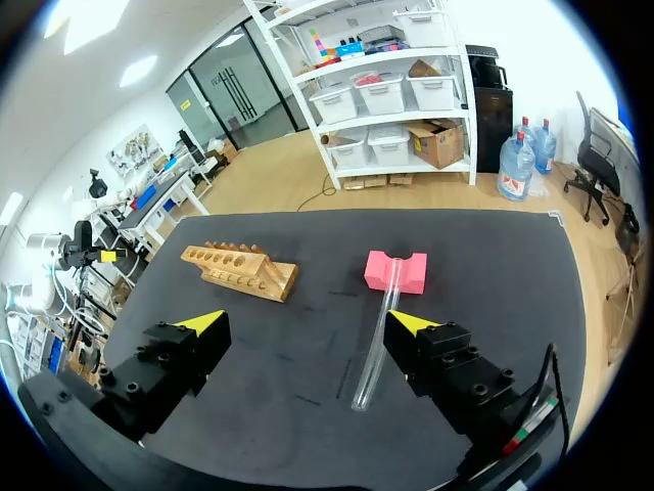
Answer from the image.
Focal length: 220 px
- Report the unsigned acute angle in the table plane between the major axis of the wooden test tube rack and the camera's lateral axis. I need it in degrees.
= 18
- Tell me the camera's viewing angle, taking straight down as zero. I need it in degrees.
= 44
